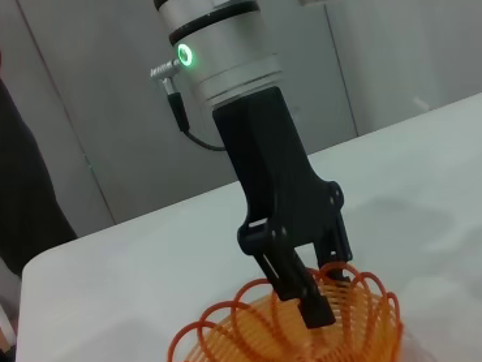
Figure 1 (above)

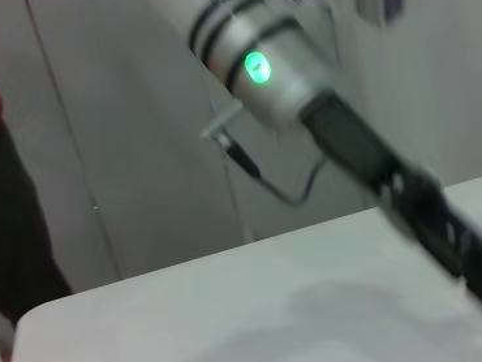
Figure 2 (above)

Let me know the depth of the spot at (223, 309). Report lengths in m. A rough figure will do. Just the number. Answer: 0.69
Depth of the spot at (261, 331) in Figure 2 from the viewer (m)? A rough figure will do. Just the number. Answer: 0.65
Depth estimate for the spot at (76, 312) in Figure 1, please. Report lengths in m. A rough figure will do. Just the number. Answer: 0.65
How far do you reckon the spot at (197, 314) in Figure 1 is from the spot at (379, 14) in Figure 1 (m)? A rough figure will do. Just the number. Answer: 1.19
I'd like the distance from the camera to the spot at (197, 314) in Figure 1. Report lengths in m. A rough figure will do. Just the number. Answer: 0.60
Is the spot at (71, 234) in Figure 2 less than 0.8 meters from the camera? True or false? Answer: False
